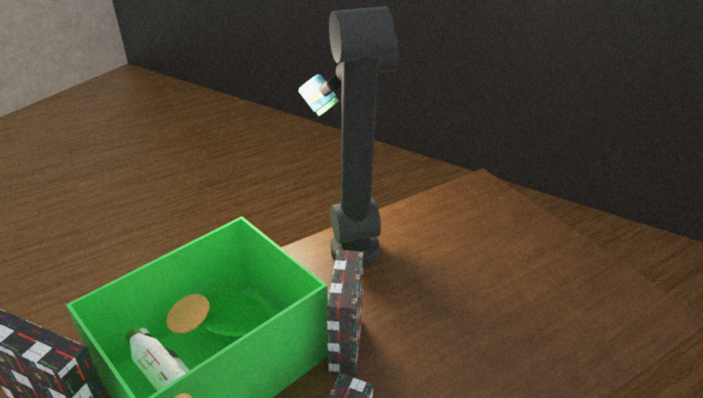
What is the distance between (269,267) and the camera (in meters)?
1.263

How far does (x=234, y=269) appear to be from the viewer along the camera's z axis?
133.0cm

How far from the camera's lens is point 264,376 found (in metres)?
1.092

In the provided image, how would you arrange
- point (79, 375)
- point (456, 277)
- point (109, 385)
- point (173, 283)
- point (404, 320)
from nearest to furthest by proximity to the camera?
point (79, 375), point (109, 385), point (173, 283), point (404, 320), point (456, 277)

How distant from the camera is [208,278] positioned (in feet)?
4.210

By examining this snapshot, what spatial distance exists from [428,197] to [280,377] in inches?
30.84

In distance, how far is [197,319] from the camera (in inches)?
45.25

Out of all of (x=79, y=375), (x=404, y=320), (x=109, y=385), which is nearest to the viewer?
(x=79, y=375)

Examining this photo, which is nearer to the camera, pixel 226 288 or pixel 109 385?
pixel 109 385

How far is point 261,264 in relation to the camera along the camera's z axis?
1293 mm

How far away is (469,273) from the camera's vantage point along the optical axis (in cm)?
144.4

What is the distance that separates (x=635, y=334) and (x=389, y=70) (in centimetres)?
86.0

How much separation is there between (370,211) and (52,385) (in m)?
0.783

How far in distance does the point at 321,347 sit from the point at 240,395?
0.204 metres

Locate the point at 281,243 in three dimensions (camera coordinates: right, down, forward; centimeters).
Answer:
(-37.0, 23.4, 292.1)

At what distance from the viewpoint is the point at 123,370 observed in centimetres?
119.6

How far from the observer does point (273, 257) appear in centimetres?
122.7

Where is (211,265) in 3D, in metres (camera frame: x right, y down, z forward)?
(-0.321, 0.153, 1.273)

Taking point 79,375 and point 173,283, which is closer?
point 79,375

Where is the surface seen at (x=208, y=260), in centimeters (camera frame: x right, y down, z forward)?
(-32.5, 14.0, 125.8)

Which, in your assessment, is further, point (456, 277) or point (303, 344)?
point (456, 277)

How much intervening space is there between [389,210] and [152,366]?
0.847m

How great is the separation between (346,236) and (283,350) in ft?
1.261
